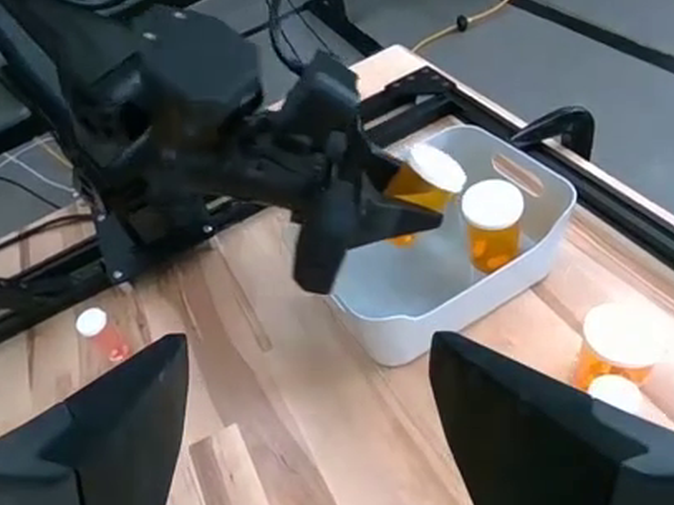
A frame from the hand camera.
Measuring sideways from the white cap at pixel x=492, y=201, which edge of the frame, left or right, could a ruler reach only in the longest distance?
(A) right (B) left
(B)
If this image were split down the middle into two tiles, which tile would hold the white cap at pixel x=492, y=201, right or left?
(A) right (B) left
(A)
